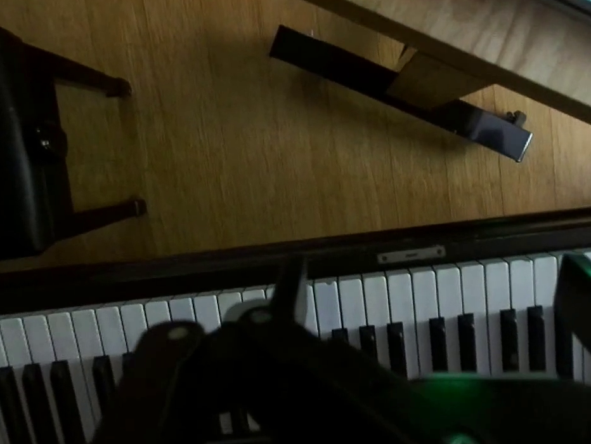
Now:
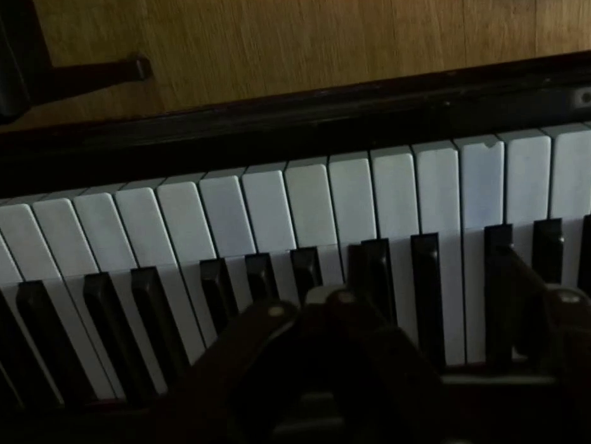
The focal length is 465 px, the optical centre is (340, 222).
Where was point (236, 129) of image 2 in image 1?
[194, 272]
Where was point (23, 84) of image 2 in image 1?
[50, 226]
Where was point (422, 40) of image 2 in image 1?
[361, 191]
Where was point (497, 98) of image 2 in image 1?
[336, 258]
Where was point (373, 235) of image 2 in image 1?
hidden
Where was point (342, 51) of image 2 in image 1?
[299, 197]
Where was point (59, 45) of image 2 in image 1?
[74, 187]
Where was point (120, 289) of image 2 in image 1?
[115, 366]
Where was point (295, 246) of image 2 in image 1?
hidden
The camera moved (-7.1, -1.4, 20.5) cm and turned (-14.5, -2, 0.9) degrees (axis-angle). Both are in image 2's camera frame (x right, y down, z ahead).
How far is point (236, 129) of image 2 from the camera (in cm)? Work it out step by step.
Match in image 1: (194, 272)
Lens distortion: small
Corrected for the turn = (194, 272) rotated by (14.5, 2, -0.9) degrees = (211, 156)
Shift in y = 156 - 129 = 27 px
Pixels from centre = 156 - 222 = -66 px
Depth = (focal length · move down - pixels from centre · move ahead) / shift = (465 · (-1.4) - (-66) · 20.5) / 27 = (-651 - (-1353)) / 27 = 702 / 27 = 26.0 cm
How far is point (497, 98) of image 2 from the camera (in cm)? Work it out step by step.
Match in image 1: (336, 258)
Lens distortion: small
Corrected for the turn = (336, 258) rotated by (14.5, 2, -0.9) degrees = (352, 139)
Shift in x = 352 - 497 = -145 px
Pixels from centre = 352 - 340 = 12 px
Depth = (focal length · move right - pixels from centre · move ahead) / shift = (465 · (-7.1) - 12 · 20.5) / (-145) = (-3301.5 - 246) / (-145) = -3547.5 / (-145) = 24.5 cm
